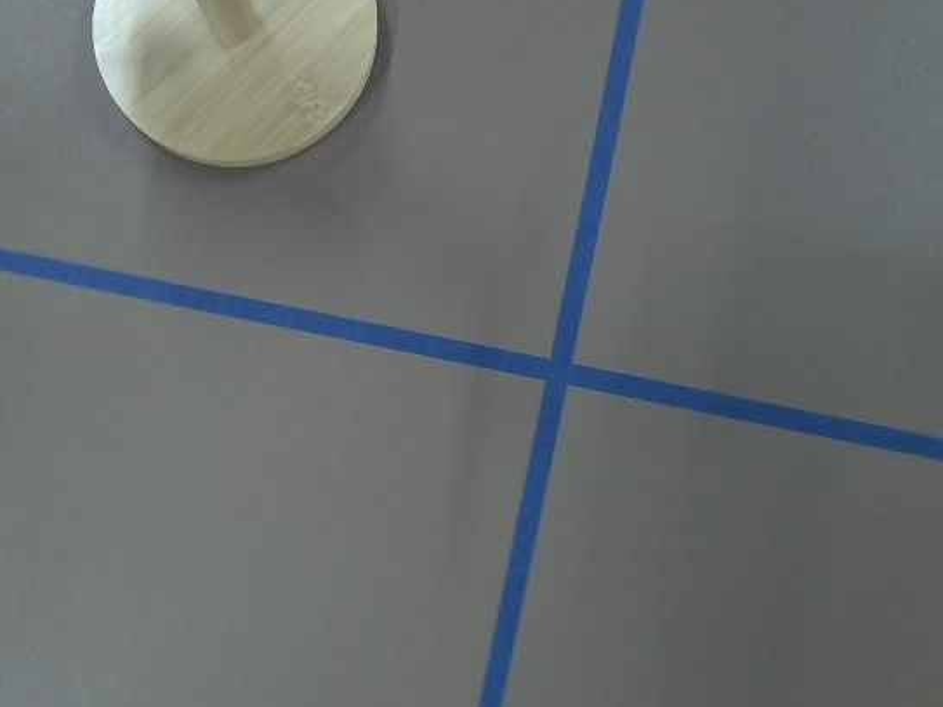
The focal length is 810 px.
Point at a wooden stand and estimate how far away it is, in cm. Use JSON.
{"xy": [235, 61], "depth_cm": 35.5}
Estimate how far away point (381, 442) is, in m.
0.359
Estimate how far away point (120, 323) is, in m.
0.364
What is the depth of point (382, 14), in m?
0.368
